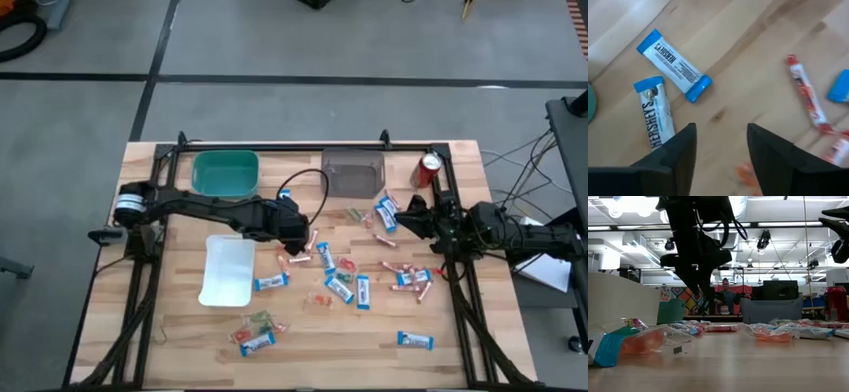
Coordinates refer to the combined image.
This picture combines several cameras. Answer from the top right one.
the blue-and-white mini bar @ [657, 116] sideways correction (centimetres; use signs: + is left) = 6.4
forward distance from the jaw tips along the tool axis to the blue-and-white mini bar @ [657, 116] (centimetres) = 7.6
